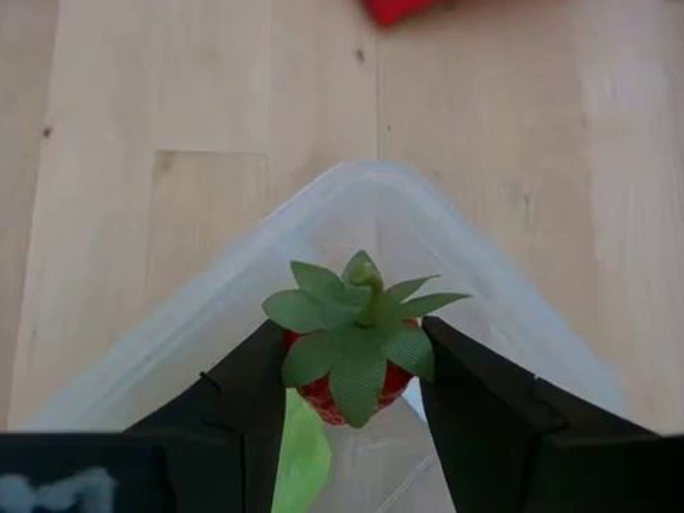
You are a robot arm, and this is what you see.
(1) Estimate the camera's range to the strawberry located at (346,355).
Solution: 0.091 m
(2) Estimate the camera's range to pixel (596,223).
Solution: 0.210 m
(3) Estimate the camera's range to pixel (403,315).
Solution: 0.098 m
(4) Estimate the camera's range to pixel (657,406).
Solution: 0.197 m
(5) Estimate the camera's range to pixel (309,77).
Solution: 0.204 m
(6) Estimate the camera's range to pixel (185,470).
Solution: 0.041 m
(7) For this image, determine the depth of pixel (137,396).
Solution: 0.168 m
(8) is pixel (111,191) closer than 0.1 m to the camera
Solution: No
